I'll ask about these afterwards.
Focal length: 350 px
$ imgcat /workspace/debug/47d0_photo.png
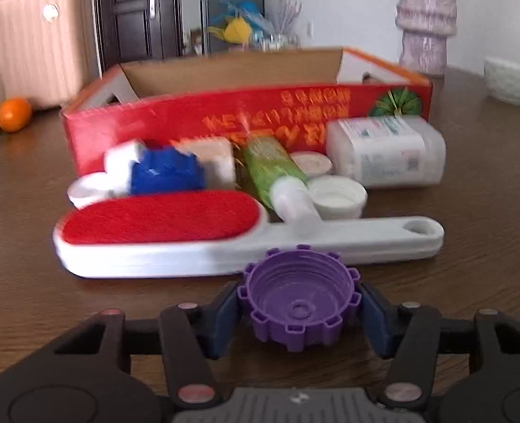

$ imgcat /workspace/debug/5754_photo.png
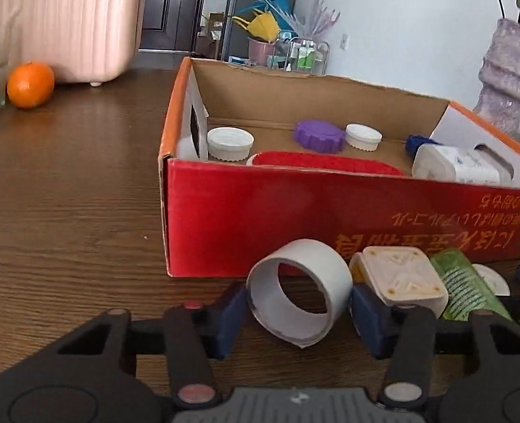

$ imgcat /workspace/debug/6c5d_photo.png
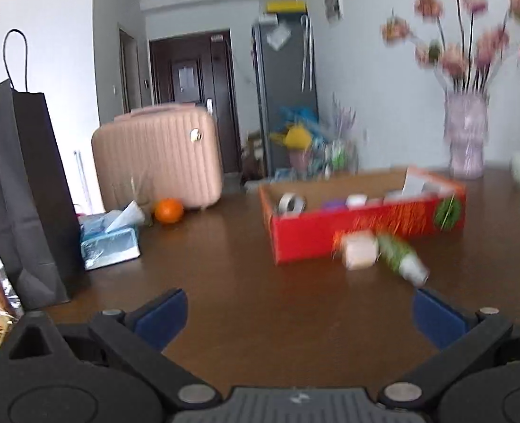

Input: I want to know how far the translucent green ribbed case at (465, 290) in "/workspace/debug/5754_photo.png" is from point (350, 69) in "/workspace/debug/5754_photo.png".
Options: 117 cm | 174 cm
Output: 174 cm
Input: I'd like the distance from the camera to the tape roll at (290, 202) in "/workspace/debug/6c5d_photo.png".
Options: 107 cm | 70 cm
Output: 70 cm
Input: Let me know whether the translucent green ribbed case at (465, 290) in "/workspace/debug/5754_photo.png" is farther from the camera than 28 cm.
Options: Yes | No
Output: No
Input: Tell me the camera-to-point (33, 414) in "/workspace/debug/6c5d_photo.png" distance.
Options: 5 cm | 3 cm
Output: 5 cm
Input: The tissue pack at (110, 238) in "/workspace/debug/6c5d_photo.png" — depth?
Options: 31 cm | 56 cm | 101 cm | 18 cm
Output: 56 cm
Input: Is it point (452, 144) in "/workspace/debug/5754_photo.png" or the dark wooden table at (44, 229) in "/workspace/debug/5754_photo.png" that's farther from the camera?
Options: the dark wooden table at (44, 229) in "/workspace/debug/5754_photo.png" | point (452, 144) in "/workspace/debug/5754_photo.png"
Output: point (452, 144) in "/workspace/debug/5754_photo.png"
